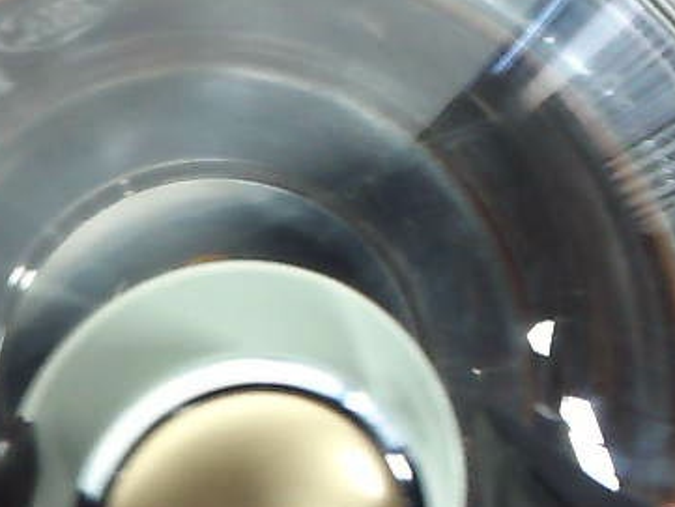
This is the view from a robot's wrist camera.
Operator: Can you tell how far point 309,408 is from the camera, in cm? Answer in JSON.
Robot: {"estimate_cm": 10.6}
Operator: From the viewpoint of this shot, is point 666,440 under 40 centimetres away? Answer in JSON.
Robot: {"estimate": true}
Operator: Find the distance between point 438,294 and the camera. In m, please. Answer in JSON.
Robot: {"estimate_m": 0.265}
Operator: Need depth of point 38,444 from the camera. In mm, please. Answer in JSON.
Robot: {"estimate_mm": 120}
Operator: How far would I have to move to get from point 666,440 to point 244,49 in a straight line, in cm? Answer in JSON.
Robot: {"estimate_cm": 14.2}
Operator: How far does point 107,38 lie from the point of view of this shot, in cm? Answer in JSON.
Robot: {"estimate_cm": 20.5}
